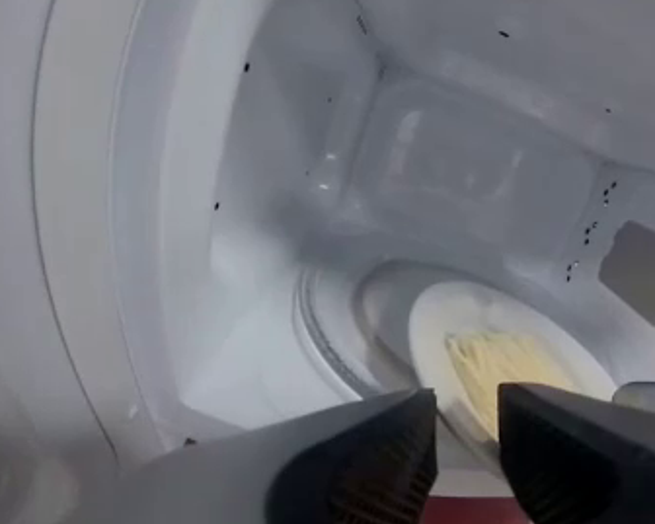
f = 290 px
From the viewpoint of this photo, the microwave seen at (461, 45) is 15.9 cm away.
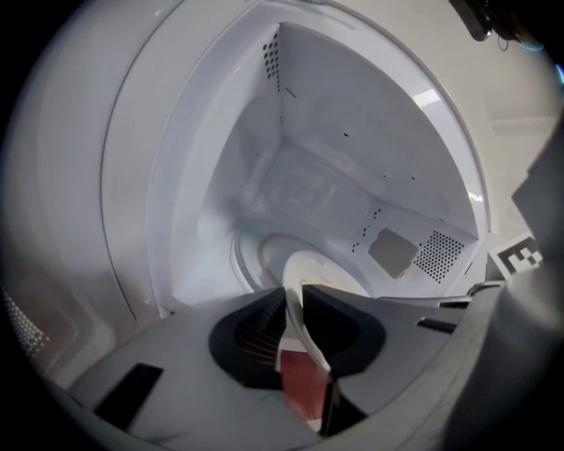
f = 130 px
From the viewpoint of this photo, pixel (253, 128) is 11.6 cm away.
